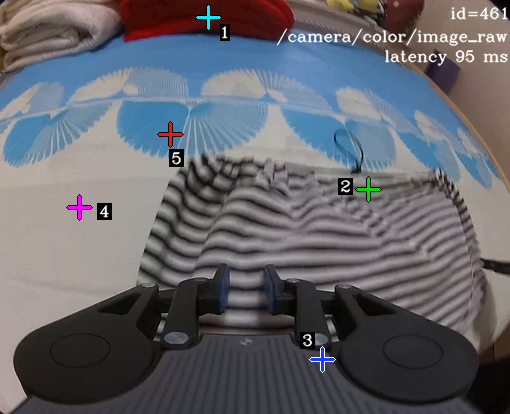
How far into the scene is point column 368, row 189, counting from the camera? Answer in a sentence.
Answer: Point column 368, row 189 is at a depth of 0.283 meters.
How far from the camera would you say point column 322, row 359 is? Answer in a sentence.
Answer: The camera sees point column 322, row 359 at a depth of 0.051 meters.
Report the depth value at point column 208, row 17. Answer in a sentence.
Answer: Point column 208, row 17 is at a depth of 0.543 meters.
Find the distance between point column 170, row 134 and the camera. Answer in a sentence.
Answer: The camera sees point column 170, row 134 at a depth of 0.332 meters.
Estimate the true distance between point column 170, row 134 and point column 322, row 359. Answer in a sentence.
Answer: Measured point to point, point column 170, row 134 and point column 322, row 359 are 0.350 meters apart.
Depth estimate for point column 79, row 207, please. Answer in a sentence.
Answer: In camera coordinates, point column 79, row 207 has a depth of 0.246 meters.
